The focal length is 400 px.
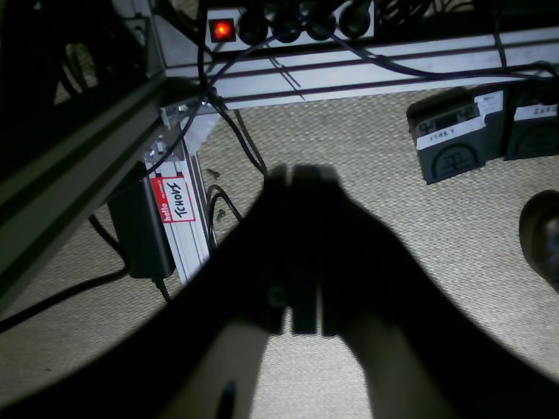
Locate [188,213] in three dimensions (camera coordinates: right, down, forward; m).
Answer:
(-0.139, 0.006, 0.626)

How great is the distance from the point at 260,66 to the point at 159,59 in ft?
0.380

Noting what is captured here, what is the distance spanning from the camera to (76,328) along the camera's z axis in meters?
0.844

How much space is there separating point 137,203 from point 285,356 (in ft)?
1.474

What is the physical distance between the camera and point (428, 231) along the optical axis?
0.689m

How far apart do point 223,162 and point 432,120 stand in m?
0.319

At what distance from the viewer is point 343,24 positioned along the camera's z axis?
460mm

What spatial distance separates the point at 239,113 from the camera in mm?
590

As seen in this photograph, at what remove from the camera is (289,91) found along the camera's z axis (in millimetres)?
505

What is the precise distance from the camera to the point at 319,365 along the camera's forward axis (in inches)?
33.57

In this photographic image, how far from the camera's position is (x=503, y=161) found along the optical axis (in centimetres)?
62.5

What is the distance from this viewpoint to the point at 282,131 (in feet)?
1.993

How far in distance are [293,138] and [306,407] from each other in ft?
2.154

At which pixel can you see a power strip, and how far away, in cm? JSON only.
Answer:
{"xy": [283, 28], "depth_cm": 46.1}

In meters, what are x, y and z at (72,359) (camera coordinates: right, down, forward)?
(-0.445, 0.325, 0.886)

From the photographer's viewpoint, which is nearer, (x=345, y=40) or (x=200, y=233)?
(x=345, y=40)
